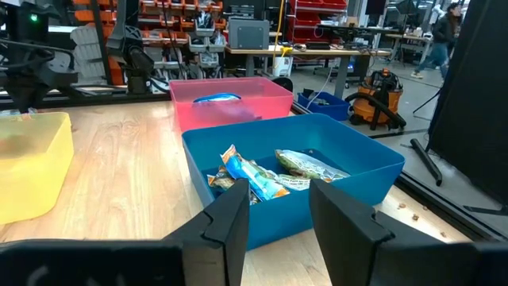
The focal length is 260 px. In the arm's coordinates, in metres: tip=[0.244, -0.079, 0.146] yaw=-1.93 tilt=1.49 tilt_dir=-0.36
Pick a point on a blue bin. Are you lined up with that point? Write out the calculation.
Blue bin: at (279, 218)
Going straight down, the gripper lands: below the image
Offset right in the image ≈ 0.018 m
Offset up in the image ≈ 0.107 m
Image right, in the arm's axes = (cos(yaw), sin(yaw)) = (cos(-1.93), sin(-1.93)) = (-0.352, -0.936)
Image up, in the arm's axes = (-sin(yaw), cos(yaw)) = (0.936, -0.352)
Move = offset right × image right + offset up × image up = 0.018 × (-0.352, -0.936) + 0.107 × (0.936, -0.352) = (0.094, -0.055) m
Goal = tip + move = (0.244, -0.079) + (0.094, -0.055) = (0.338, -0.134) m
Distance to move = √(0.094² + (-0.055)²) = 0.109 m
Lined up (within 0.02 m)? 0.109 ≥ 0.02, so no
